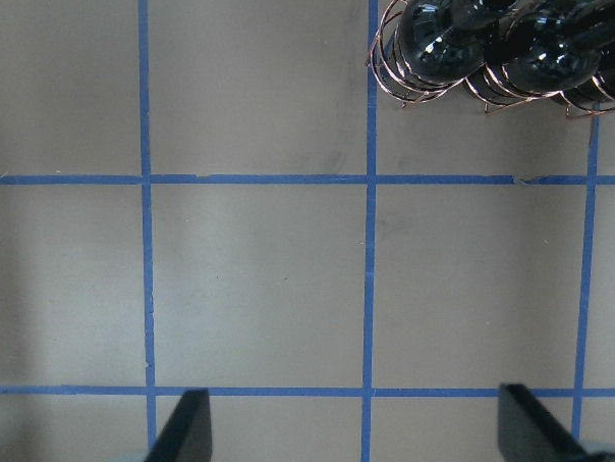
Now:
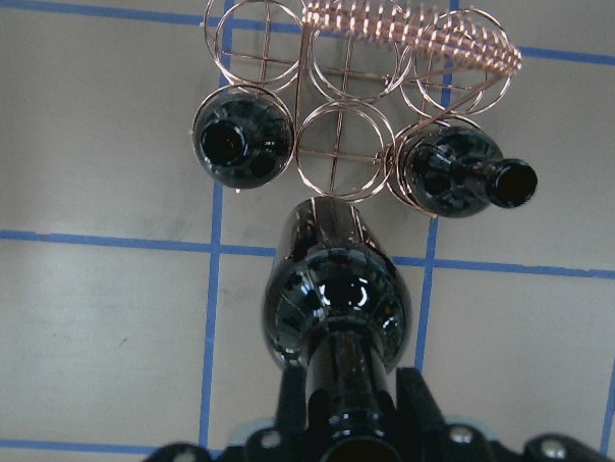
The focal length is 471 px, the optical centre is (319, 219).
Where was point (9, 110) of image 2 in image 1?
[166, 55]
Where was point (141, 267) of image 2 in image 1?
[298, 203]
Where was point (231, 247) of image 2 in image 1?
[387, 177]
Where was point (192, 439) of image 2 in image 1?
[356, 377]
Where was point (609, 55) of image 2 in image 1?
out of view
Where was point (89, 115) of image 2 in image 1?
[242, 54]
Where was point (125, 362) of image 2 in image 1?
[287, 301]
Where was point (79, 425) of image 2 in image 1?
[244, 368]
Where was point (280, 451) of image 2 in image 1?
on the gripper
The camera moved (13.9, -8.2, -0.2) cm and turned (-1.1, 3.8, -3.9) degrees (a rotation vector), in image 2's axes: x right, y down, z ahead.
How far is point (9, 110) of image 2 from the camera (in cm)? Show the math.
In image 1: (166, 55)
Lens distortion: small
Without the rotation = (166, 55) rotated by (1.1, -3.8, 3.9) degrees = (142, 29)
Parallax in x = 142 − 9 = 133 px
Pixels from centre = 142 − 319 = -177 px
Depth = (focal length × move right − pixels from centre × move ahead) / parallax = (471 × 13.9 − (-177) × (-0.2)) / 133 = (6546.9 − 35.4) / 133 = 6511.5 / 133 = 49.0 cm
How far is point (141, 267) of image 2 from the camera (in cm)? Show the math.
In image 1: (298, 203)
Lens distortion: small
Without the rotation = (298, 203) rotated by (1.1, -3.8, 3.9) degrees = (268, 191)
Parallax in x = 268 − 141 = 127 px
Pixels from centre = 268 − 319 = -51 px
Depth = (focal length × move right − pixels from centre × move ahead) / parallax = (471 × 13.9 − (-51) × (-0.2)) / 127 = (6546.9 − 10.2) / 127 = 6536.7 / 127 = 51.5 cm
